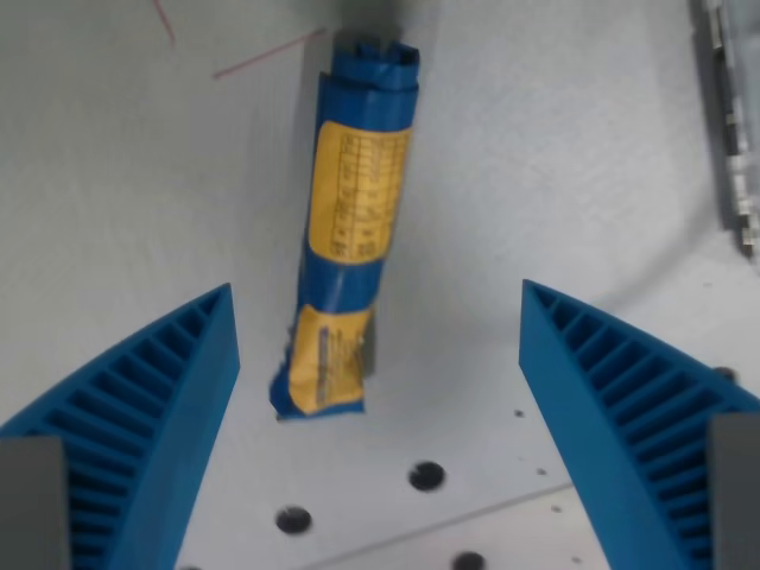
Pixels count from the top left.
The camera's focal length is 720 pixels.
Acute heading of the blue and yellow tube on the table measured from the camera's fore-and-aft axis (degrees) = 12
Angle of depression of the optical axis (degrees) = 64
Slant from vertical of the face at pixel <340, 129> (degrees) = 53
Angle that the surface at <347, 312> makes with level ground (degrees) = 16
